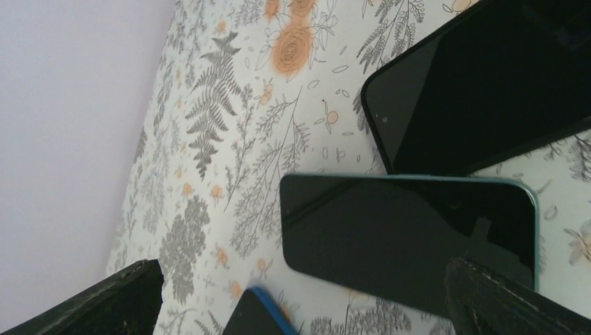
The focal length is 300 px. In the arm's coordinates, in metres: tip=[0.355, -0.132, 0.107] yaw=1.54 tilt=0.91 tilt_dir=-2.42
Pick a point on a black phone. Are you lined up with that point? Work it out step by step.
Black phone: at (376, 230)
Going straight down, the gripper lands at: (413, 253)
Error right in the image: about -0.021 m
Error up in the image: about 0.012 m
Image right, in the arm's axes = (cos(yaw), sin(yaw)) = (cos(1.54), sin(1.54)) = (0.031, 1.000)
Image up, in the arm's axes = (-sin(yaw), cos(yaw)) = (-1.000, 0.031)
Move = error right * image right + error up * image up = -0.021 * (0.031, 1.000) + 0.012 * (-1.000, 0.031) = (-0.013, -0.021) m
New position = tip + move = (0.355, -0.132) + (-0.013, -0.021) = (0.342, -0.153) m
Distance to move = sqrt((-0.013)^2 + (-0.021)^2) = 0.025 m
Lined up (within 0.02 m)? 0.025 >= 0.02, so no
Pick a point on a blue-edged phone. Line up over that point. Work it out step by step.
Blue-edged phone: at (257, 319)
Going straight down, the gripper lands at: (413, 253)
Error right in the image: about -0.124 m
Error up in the image: about -0.056 m
Image right, in the arm's axes = (cos(yaw), sin(yaw)) = (cos(1.54), sin(1.54)) = (0.031, 1.000)
Image up, in the arm's axes = (-sin(yaw), cos(yaw)) = (-1.000, 0.031)
Move = error right * image right + error up * image up = -0.124 * (0.031, 1.000) + (-0.056) * (-1.000, 0.031) = (0.052, -0.126) m
New position = tip + move = (0.355, -0.132) + (0.052, -0.126) = (0.407, -0.258) m
Distance to move = sqrt(0.052^2 + (-0.126)^2) = 0.136 m
Already lined up (within 0.02 m)? 0.136 >= 0.02, so no
